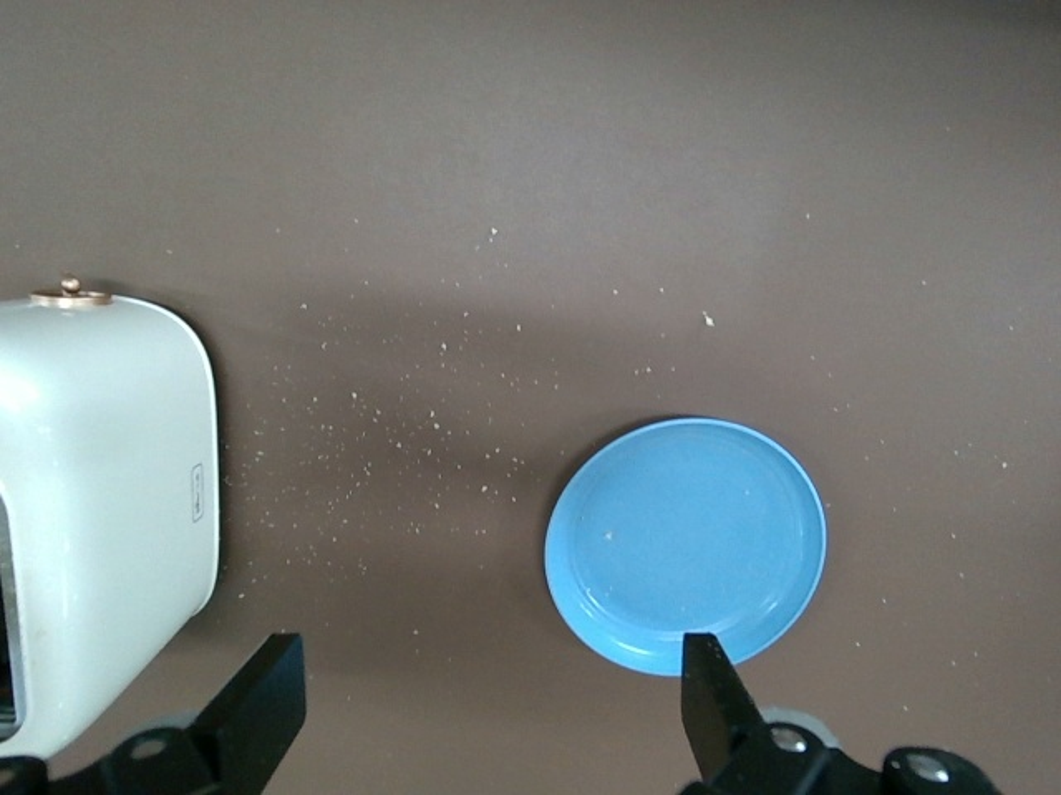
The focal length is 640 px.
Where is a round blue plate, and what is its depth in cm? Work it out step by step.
Location: (687, 529)
Opposite edges: (548, 574), (823, 515)
Size in pixels = sqrt((823 - 548)**2 + (574 - 515)**2) = 281 px
Physical size ~ 19.9 cm
Depth = focal length * physical size / size in pixels = 640 * 19.9 / 281 = 45.3 cm
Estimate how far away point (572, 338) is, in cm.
43.2
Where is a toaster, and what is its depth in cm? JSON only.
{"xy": [108, 406], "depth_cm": 31.3}
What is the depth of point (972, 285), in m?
0.432
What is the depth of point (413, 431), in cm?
44.4
